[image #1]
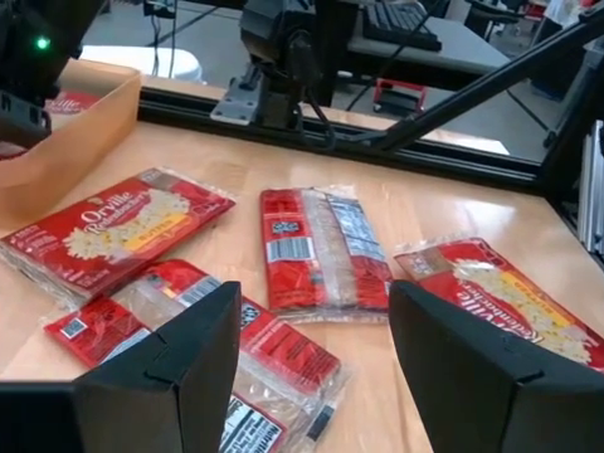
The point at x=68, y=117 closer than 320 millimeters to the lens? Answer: no
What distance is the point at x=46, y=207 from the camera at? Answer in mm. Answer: 330 millimeters
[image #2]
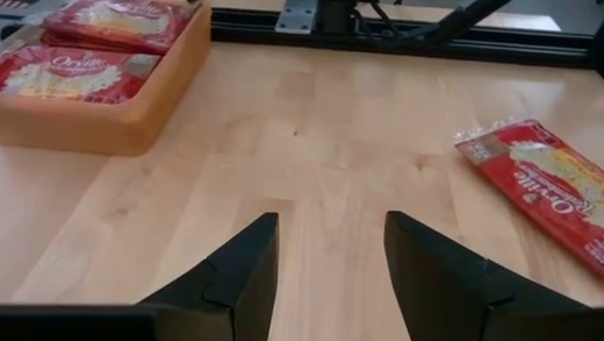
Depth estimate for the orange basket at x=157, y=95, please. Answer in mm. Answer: 368 millimeters
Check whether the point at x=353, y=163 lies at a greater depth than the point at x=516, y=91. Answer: no
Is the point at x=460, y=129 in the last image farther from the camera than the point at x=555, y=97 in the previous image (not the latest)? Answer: no
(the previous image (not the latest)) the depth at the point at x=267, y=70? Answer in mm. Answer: 493 millimeters
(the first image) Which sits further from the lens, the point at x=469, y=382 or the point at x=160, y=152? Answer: the point at x=160, y=152
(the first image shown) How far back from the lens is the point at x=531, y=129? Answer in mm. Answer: 3283 millimeters
